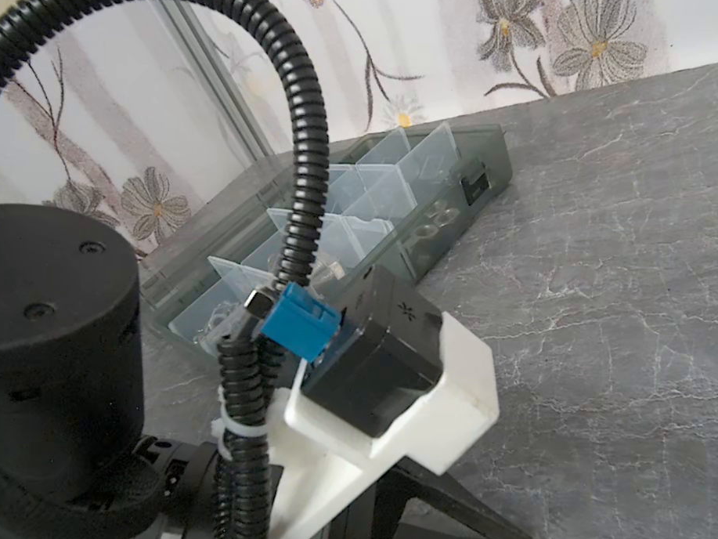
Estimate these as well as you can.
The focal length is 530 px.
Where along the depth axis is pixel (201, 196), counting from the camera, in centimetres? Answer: 88.3 centimetres
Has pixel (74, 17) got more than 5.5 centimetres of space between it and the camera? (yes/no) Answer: yes
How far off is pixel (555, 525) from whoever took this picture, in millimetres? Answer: 223 millimetres
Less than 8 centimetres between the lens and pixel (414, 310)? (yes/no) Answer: no
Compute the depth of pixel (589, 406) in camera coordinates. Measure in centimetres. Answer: 26.3 centimetres
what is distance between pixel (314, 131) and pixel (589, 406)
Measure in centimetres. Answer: 21.5 centimetres
